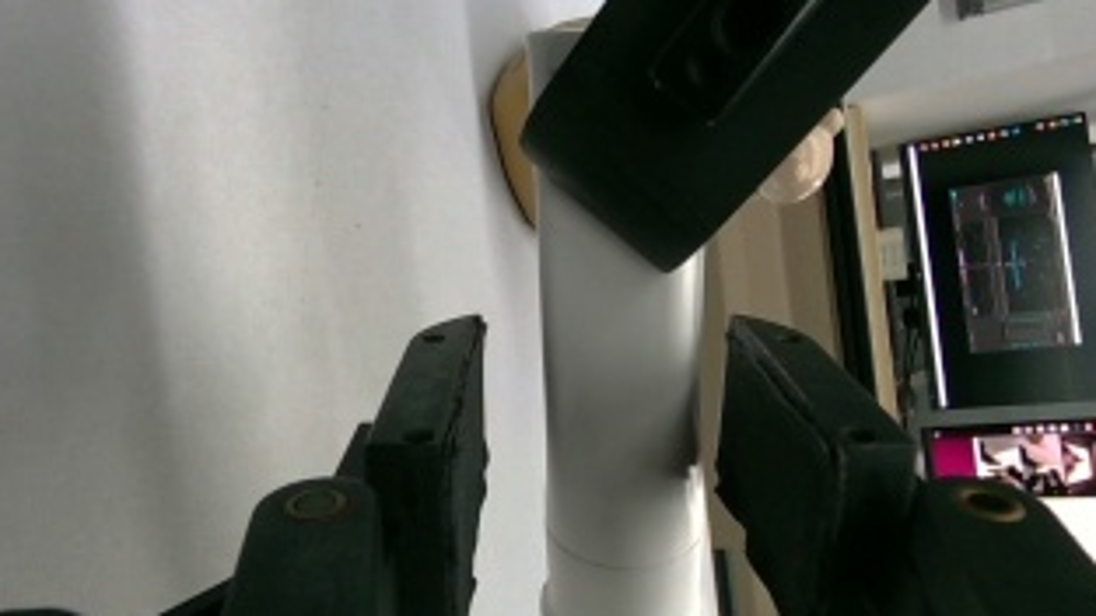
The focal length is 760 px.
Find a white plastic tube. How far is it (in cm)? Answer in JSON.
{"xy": [621, 309], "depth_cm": 8.2}
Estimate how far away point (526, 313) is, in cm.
26.3
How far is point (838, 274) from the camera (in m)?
1.162
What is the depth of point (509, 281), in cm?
25.2
